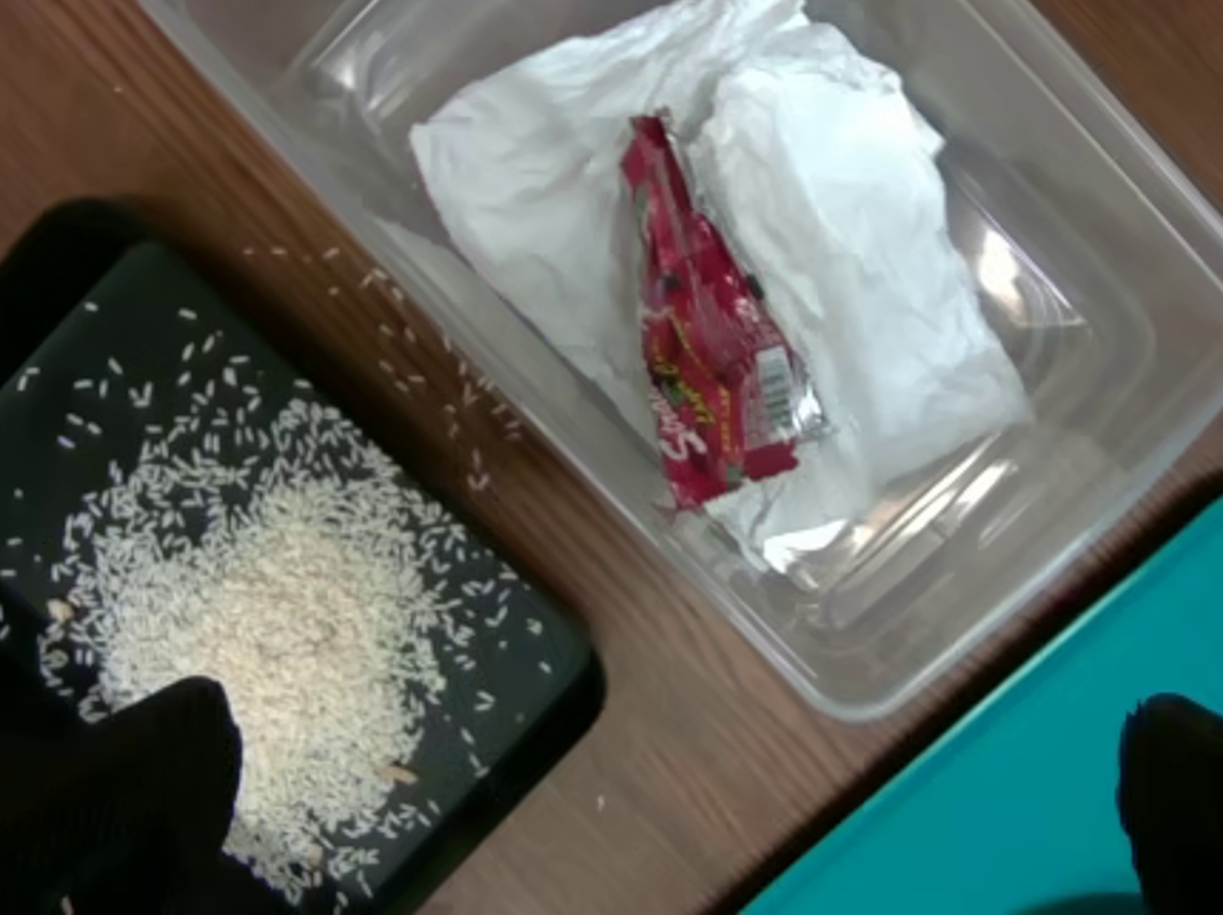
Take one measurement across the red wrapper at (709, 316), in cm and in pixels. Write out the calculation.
Real span ≈ 12.8 cm
Edges: (660, 118), (751, 480)
Apparent span = √((751 − 660)² + (480 − 118)²) = 373 px
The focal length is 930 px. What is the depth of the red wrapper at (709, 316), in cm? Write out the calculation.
Depth = focal length × real span ÷ apparent span = 930 × 12.8 ÷ 373 = 31.9 cm
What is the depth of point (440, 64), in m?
0.362
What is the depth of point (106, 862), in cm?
7.6
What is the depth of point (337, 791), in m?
0.370
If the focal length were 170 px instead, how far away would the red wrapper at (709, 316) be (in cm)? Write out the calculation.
Depth = focal length × real span ÷ apparent span = 170 × 12.8 ÷ 373 = 5.8 cm
